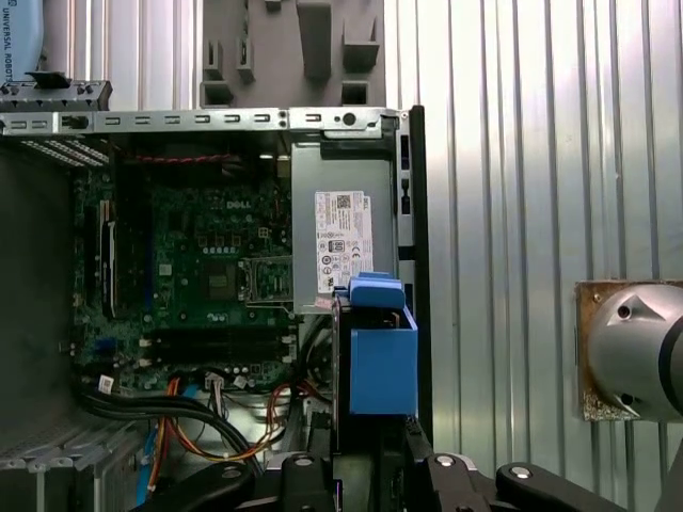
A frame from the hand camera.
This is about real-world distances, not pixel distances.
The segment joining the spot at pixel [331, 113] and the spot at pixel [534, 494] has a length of 0.275 m.
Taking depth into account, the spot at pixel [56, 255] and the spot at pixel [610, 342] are 0.585 m apart.
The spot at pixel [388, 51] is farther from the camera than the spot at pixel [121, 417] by 0.109 m.
